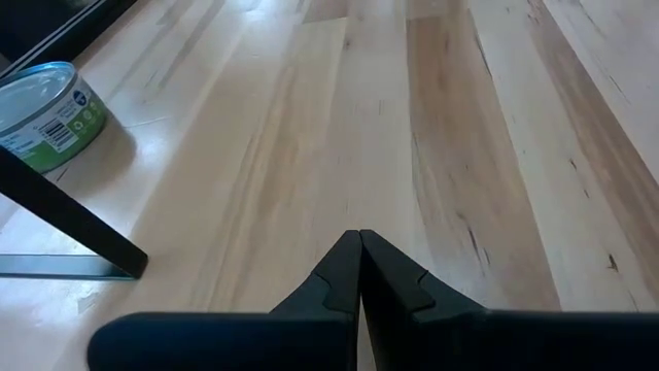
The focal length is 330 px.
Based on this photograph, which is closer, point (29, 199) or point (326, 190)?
point (29, 199)

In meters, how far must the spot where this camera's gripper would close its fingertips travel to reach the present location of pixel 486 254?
0.05

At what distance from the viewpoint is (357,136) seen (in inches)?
6.79

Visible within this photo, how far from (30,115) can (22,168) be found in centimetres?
12.8

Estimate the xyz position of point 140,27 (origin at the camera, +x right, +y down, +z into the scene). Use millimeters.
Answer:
(-198, -167, 342)

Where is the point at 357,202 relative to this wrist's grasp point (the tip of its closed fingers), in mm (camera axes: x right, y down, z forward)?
(1, -13, 36)

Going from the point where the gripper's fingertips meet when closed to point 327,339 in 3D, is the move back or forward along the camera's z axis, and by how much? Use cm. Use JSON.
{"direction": "back", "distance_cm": 7.4}

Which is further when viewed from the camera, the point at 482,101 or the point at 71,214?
the point at 482,101

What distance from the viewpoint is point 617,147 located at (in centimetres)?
13.6

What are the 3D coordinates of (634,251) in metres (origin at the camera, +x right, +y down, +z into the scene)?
(0.101, 0.021, 0.109)

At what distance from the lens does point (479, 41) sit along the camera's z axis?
0.20m

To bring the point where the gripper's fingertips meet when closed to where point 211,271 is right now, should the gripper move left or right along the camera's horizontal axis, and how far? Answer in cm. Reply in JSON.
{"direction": "left", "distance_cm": 6.0}

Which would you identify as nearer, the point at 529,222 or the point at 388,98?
the point at 529,222

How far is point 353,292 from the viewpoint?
0.07 metres

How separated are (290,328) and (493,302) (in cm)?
9.6

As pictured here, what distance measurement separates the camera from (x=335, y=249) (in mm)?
88

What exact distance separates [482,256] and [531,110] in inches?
3.34

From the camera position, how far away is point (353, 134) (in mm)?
174

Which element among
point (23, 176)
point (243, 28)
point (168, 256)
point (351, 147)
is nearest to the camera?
point (23, 176)

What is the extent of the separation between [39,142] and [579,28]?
0.33 m

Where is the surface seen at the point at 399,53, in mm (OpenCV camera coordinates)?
(43, -87, 215)

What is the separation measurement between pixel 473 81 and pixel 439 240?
0.10 m

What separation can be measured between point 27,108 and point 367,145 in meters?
0.20

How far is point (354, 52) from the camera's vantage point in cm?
22.7

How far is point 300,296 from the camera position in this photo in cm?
6.3

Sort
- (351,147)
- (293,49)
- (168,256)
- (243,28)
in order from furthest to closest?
1. (243,28)
2. (293,49)
3. (351,147)
4. (168,256)

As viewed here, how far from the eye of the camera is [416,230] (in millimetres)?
131
